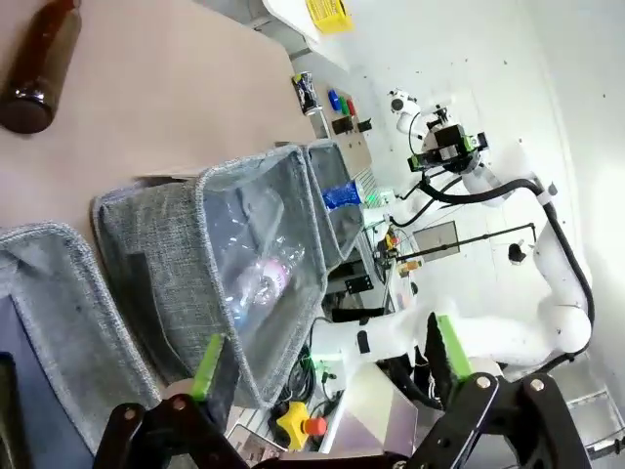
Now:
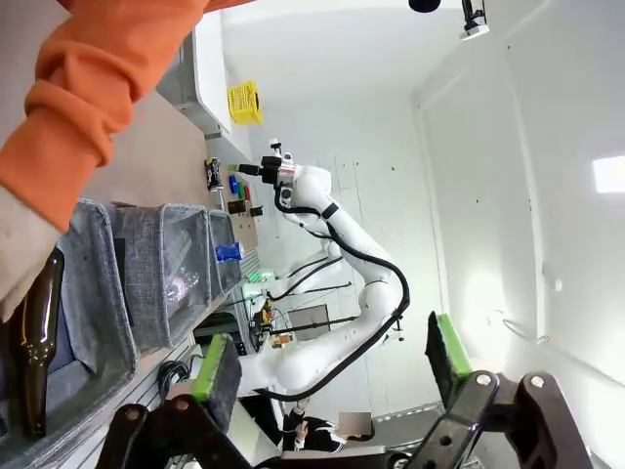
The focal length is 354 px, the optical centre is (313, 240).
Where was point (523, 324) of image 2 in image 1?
out of view
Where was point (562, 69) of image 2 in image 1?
out of view
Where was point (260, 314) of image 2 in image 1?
[384, 240]
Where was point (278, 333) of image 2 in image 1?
[405, 259]
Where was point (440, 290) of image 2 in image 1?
[570, 192]
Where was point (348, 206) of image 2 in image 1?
[463, 111]
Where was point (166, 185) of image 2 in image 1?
[237, 121]
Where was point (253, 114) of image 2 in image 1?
[341, 21]
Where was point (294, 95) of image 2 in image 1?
out of view
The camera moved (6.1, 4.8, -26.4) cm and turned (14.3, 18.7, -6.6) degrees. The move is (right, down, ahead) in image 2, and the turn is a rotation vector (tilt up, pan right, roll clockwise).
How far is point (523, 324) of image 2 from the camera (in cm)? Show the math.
Match in image 1: out of view, so can't triangulate
Depth ≈ 227.2 cm
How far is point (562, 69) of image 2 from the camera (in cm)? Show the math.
Match in image 1: out of view, so can't triangulate
Depth ≈ 145.7 cm
